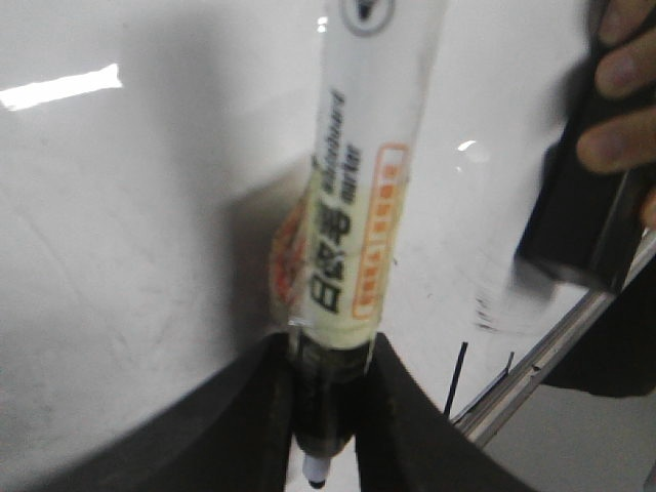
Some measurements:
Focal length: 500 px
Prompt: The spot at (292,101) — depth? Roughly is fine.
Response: 0.10m

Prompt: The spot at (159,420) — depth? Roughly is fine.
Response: 0.10m

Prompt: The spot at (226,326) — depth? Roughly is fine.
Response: 0.10m

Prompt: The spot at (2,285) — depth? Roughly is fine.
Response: 0.07m

